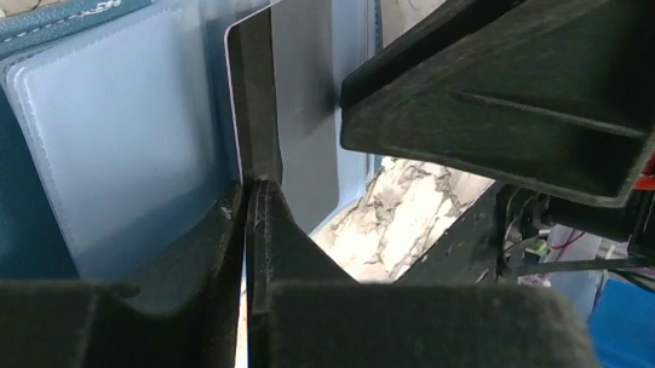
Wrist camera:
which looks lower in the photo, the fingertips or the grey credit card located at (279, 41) the fingertips
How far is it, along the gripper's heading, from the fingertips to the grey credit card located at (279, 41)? 34 mm
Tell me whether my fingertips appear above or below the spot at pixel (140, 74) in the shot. below
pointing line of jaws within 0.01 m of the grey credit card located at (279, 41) no
